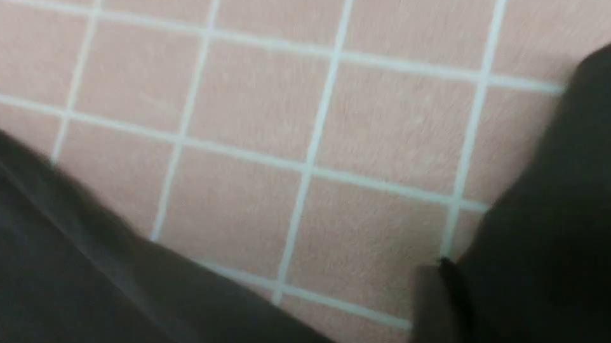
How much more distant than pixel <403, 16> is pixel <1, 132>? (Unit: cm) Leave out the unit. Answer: 4.7
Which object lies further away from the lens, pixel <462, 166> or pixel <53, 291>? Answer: pixel <53, 291>
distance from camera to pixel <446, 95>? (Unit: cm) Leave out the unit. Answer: 16.1
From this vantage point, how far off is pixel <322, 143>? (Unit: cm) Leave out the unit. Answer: 17.4
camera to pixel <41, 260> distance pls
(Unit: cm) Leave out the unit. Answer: 19.7
